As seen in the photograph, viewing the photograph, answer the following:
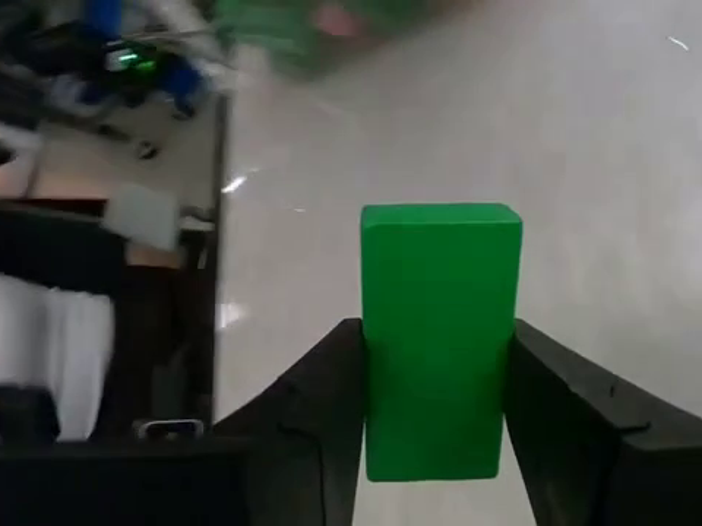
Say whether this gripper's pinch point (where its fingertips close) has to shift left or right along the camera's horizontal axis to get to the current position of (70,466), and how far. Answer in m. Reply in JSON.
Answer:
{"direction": "left", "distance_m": 0.038}

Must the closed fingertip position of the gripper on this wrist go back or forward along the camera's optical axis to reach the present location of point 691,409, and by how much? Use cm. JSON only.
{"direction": "forward", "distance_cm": 4.1}

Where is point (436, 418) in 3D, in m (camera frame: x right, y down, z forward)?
(0.018, 0.033, 0.099)

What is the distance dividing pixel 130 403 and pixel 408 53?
66.3cm

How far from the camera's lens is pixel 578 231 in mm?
187

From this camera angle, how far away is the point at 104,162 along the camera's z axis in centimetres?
330.6

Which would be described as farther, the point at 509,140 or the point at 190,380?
the point at 190,380

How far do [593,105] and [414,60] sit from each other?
0.12 metres

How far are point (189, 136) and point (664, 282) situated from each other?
302.7 cm

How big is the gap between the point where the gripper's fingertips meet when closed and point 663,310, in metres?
0.11

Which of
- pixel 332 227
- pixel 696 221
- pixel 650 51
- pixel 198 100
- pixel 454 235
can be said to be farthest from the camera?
pixel 198 100

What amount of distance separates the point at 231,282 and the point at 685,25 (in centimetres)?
33.2

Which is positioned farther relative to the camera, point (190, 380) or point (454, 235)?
point (190, 380)

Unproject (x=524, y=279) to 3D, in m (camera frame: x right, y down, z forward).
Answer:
(0.075, 0.007, 0.202)

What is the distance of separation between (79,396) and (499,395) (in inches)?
30.14

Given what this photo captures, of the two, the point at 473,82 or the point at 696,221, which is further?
the point at 473,82

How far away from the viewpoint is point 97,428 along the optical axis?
0.71 metres

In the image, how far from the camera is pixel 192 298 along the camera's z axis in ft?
2.48

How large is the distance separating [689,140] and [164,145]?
3396mm

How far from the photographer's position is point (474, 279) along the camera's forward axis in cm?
9.1

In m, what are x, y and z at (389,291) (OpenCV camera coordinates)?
(0.008, 0.006, 0.093)

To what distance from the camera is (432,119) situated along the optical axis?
10.11 inches

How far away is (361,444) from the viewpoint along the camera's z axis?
0.343ft

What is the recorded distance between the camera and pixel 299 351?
1.024ft

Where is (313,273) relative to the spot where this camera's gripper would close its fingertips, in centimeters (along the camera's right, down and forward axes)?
(-4.1, -1.2, 20.6)

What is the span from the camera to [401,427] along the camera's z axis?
100mm

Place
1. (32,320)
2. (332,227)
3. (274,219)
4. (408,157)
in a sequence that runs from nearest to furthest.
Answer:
(408,157), (332,227), (274,219), (32,320)
